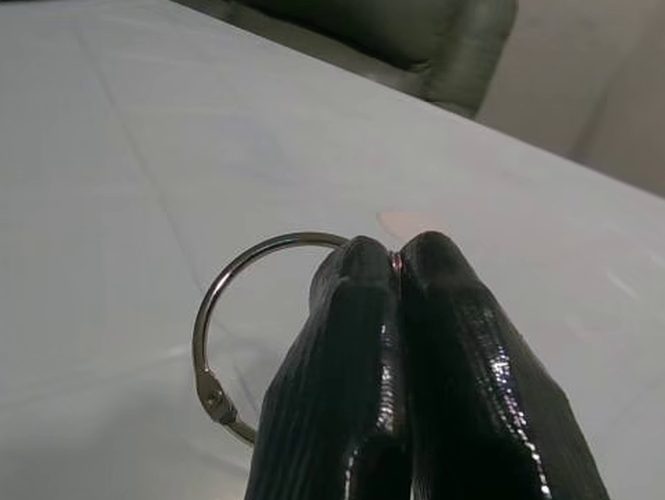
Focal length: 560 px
**how much behind pixel (410, 244) is pixel (128, 339)**
10.5 cm

**Estimate the distance between the camera and pixel (269, 200).**
34.0 cm

**How far does pixel (415, 272) lie from the point of view of this shot?**
8.5 cm

